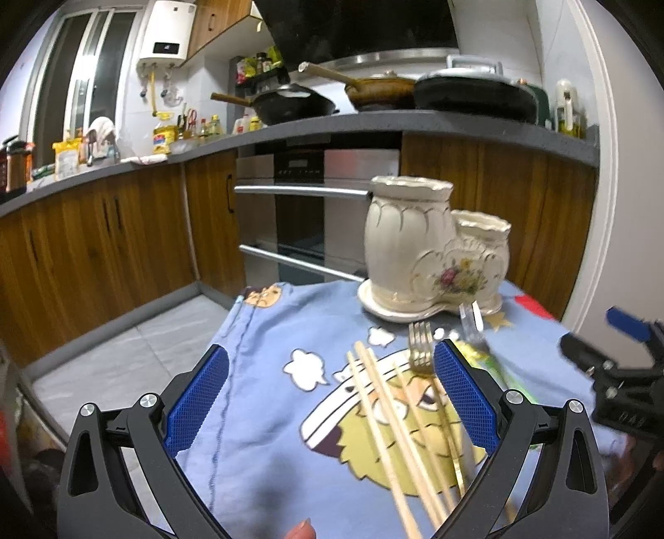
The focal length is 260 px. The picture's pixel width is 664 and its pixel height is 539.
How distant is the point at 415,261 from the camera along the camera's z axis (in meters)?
0.23

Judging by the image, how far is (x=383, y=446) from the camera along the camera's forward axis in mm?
140

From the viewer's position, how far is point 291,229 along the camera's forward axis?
75.0 centimetres

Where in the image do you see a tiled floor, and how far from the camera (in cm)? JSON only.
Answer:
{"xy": [125, 357], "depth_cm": 79.4}

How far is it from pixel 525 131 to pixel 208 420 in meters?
0.59

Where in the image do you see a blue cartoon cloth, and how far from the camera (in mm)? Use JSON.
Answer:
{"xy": [282, 415], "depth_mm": 163}

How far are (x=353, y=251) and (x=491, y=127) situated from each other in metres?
0.44

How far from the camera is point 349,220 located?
62.7 centimetres

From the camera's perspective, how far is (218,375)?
9.7 centimetres

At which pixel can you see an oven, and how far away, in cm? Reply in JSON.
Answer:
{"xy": [299, 216], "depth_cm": 71.3}

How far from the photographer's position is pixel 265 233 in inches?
32.32

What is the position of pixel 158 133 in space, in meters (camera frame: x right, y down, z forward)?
(-1.043, -0.843, 1.100)

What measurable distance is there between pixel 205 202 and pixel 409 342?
3.434 feet

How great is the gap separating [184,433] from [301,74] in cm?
151.0

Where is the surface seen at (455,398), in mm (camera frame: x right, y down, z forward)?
(50, 51, 87)

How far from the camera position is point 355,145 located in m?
0.61

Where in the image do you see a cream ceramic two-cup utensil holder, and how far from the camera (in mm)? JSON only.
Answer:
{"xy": [432, 249], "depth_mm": 221}

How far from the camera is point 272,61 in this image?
103.9 centimetres

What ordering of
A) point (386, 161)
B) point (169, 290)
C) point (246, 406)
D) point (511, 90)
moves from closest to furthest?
point (246, 406)
point (511, 90)
point (386, 161)
point (169, 290)

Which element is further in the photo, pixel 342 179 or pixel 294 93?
pixel 294 93

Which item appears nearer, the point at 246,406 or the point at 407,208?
the point at 246,406

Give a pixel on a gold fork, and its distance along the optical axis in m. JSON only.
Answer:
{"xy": [421, 346], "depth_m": 0.230}
